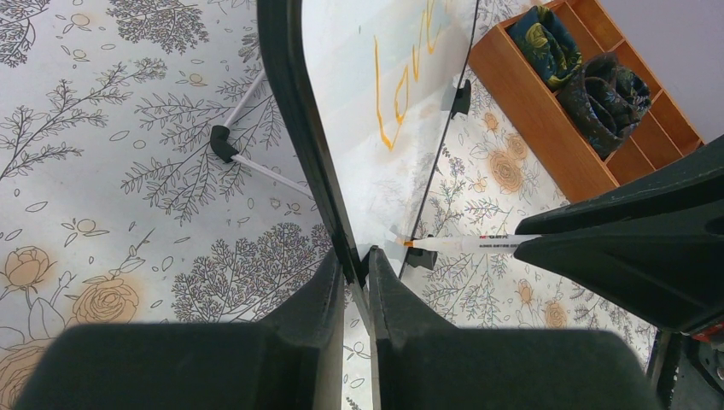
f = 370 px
the depth at the whiteboard seen at (354, 94)?
1) 4.9 centimeters
2) 10.0 centimeters
3) 2.4 centimeters
4) 20.6 centimeters

2

From the camera, how far is the surface at (581, 232)?
1) 8.3 centimeters
2) 17.2 centimeters

2

How far is the whiteboard seen at (354, 94) located from the surface at (248, 233)?
1) 72.9 centimeters
2) 15.3 centimeters
3) 33.4 centimeters

2

what depth is the surface at (35, 132) at
1) 19.6 centimeters
2) 11.6 centimeters
3) 6.9 centimeters
4) 4.1 centimeters

1

